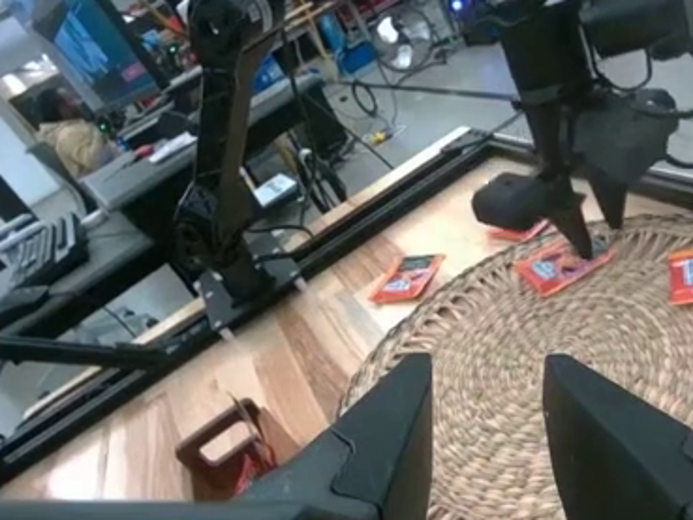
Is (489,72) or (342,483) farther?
(489,72)

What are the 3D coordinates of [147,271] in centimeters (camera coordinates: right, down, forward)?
(-33.8, 2.0, 111.3)

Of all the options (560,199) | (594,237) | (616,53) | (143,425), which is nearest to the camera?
(616,53)

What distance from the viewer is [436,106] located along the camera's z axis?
14.351ft

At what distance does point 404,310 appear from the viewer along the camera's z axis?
60.8 centimetres

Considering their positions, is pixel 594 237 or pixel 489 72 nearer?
pixel 594 237

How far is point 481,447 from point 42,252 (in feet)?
3.537

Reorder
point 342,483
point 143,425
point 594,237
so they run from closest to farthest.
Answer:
1. point 342,483
2. point 594,237
3. point 143,425

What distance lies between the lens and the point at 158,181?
108.3cm

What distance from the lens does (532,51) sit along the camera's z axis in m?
0.420

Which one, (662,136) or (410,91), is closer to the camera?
(662,136)

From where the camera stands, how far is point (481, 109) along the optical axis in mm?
3810

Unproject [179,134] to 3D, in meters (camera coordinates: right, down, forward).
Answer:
(-0.338, -0.259, 1.325)

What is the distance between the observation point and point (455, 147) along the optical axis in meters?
0.876

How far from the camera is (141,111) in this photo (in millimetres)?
1440

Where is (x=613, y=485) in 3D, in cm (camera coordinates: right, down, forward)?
(3.3, 2.8, 7.1)

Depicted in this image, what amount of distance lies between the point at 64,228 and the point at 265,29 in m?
0.970

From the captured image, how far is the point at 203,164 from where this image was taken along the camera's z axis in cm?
67.4

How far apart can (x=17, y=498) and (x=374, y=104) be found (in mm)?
4626

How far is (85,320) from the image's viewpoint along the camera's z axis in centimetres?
108.2

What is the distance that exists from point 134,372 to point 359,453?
76.5 cm

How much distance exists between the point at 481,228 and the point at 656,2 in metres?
0.335

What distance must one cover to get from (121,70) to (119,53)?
0.117ft
